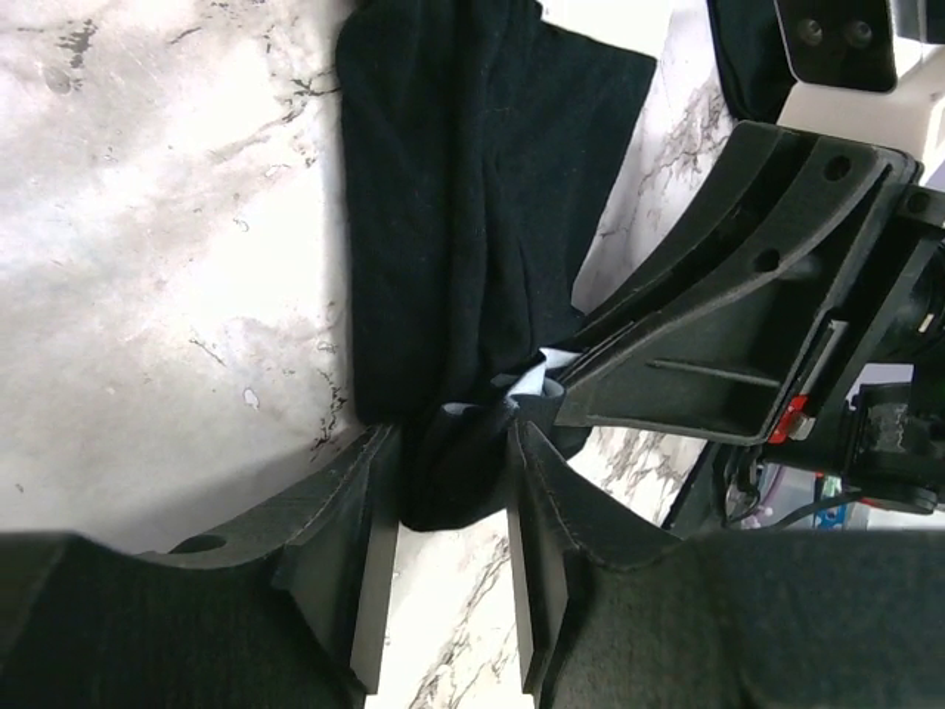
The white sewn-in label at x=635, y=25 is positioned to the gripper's right.
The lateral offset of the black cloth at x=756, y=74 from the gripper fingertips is seventeen centimetres right.
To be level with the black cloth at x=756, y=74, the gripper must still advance twenty-six centimetres.
